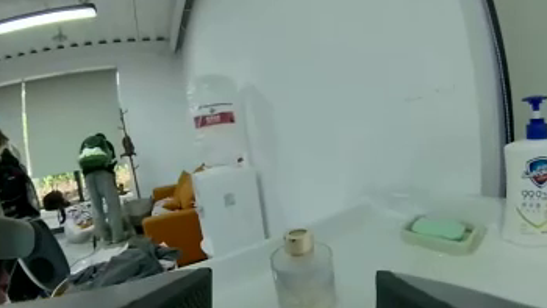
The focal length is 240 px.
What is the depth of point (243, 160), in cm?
126.3
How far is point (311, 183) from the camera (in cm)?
83.2
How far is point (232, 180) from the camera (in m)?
1.16
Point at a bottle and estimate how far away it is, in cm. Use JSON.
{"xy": [302, 280], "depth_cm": 22.7}
